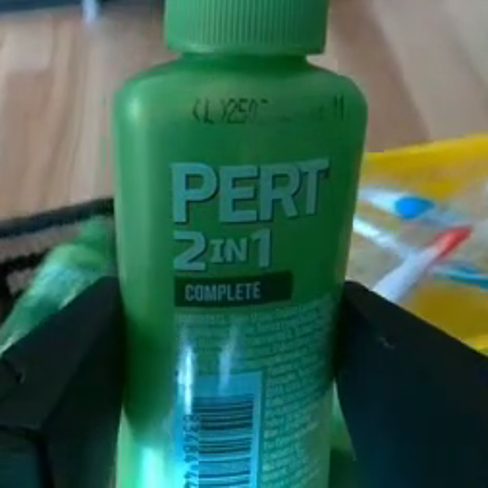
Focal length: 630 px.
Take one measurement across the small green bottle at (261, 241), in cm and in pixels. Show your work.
Real size ≈ 3.4 cm
Opposite edges: (118, 241), (350, 241)
Size in pixels = 350 − 118 = 232 px
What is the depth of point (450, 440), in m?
0.069
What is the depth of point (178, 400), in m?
0.090
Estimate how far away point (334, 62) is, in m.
0.467
